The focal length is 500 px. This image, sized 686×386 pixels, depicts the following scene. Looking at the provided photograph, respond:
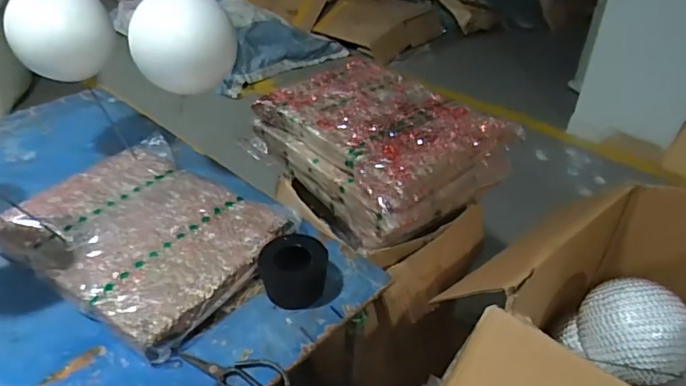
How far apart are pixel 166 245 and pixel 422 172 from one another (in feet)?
1.668

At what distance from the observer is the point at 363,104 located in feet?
3.973

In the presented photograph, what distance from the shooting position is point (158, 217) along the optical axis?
980 mm

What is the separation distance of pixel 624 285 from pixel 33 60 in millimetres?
1305

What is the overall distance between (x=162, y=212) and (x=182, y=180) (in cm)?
11.8

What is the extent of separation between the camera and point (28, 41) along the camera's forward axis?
40.68 inches

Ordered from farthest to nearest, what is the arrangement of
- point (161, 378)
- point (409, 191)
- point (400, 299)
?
point (400, 299) → point (409, 191) → point (161, 378)

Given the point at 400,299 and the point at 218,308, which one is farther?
the point at 400,299

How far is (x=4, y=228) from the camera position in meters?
0.994

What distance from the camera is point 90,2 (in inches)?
43.71

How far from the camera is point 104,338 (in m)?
0.808

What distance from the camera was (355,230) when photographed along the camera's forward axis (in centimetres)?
106.6

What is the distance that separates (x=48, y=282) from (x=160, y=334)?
28.5 cm

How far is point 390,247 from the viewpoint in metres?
1.058

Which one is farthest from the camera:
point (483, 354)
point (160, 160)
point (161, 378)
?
point (160, 160)

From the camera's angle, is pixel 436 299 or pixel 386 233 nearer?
pixel 386 233

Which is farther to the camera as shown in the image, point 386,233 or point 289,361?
point 386,233

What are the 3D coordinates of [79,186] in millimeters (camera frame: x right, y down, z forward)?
(-578, -14, 1086)

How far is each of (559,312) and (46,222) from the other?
124.2 centimetres

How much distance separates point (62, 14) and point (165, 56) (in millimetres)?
306

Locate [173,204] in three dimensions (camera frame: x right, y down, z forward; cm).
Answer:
(-34.9, 2.4, 101.8)

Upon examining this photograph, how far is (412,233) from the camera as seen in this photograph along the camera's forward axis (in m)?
1.078

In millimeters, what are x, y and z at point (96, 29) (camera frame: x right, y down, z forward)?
(-558, -370, 1123)
